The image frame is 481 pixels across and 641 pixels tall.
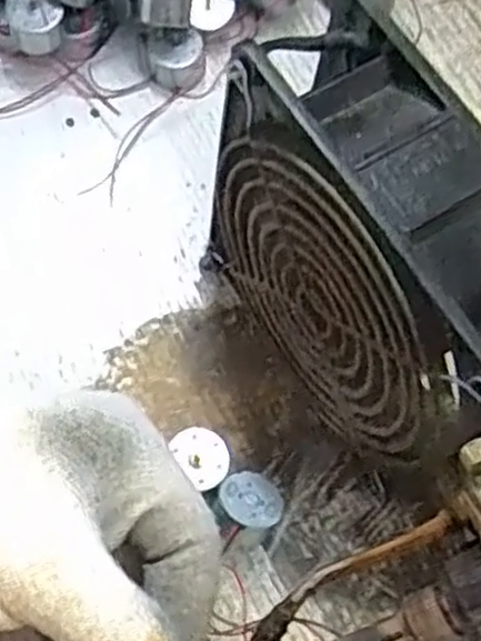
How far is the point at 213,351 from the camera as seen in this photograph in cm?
32.5

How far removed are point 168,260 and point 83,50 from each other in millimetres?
101

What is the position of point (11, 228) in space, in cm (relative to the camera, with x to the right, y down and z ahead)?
(-9.4, -3.7, 33.6)

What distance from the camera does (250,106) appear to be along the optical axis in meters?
0.245

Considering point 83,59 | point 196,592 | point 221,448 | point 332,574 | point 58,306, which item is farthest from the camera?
point 83,59

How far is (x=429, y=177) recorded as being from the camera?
22.0 centimetres

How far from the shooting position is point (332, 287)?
0.250m

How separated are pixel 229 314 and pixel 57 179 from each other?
0.300 ft

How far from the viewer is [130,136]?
0.355m

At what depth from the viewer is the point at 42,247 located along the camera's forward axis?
1.096 feet

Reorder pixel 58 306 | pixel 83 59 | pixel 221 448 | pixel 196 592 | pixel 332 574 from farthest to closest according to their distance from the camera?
1. pixel 83 59
2. pixel 58 306
3. pixel 221 448
4. pixel 196 592
5. pixel 332 574

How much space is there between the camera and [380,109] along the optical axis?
9.29 inches

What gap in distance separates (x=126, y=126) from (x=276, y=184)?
0.130 m

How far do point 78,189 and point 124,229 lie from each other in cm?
2.6

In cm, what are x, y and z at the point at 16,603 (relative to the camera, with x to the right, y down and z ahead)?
(-5.4, 6.9, 19.0)

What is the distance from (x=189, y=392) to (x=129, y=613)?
0.428ft

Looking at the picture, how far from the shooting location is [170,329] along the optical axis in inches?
12.83

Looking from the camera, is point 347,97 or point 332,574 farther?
point 347,97

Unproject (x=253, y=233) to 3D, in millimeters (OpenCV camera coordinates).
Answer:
(4, -28, 281)

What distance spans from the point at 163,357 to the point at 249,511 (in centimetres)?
7.2

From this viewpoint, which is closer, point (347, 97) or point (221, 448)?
point (347, 97)

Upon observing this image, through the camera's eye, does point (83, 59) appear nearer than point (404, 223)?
No

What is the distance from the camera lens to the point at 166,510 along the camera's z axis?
0.227m
